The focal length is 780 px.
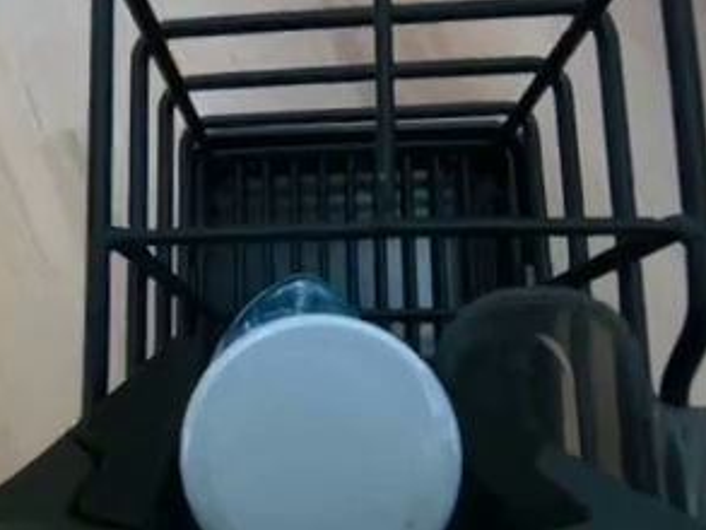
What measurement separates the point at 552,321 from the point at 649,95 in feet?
0.40

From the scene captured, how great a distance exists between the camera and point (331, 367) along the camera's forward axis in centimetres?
6.5

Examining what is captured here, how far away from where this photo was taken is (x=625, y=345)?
108mm

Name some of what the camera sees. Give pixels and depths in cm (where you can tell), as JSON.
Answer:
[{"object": "black wire caddy", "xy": [389, 116]}, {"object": "white cap", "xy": [321, 449], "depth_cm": 6.5}]

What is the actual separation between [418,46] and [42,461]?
164 mm

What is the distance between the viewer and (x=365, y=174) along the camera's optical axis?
18.5cm

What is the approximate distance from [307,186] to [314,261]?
18 mm

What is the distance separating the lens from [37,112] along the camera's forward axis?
19.9cm

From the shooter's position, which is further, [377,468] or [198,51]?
[198,51]

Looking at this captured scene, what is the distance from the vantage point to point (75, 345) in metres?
0.19

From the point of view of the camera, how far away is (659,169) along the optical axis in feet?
0.68

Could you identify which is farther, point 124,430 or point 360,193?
point 360,193

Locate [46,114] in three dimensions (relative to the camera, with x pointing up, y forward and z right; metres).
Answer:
(0.041, 0.199, -0.082)

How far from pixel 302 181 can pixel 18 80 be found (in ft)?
0.28

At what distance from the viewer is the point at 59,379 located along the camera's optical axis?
0.619ft

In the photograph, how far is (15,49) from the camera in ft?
0.66

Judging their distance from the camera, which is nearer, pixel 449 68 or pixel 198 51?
pixel 449 68

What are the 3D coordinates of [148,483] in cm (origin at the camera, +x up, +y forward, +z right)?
(-1.9, 6.6, -1.8)
